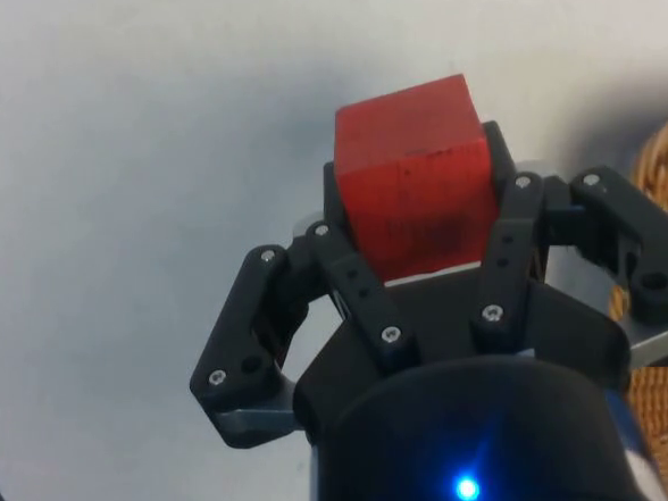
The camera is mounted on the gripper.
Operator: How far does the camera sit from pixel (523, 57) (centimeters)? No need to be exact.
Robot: 33 centimeters
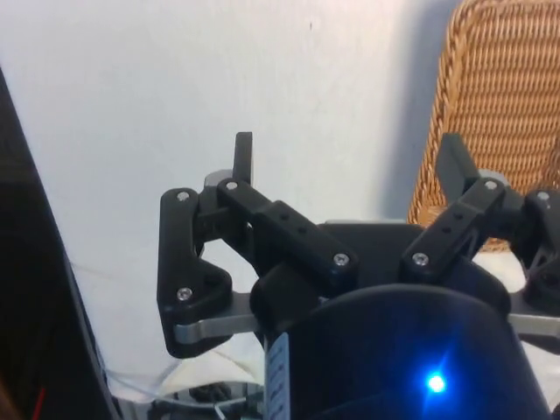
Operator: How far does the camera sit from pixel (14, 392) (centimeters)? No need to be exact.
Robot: 108 centimeters
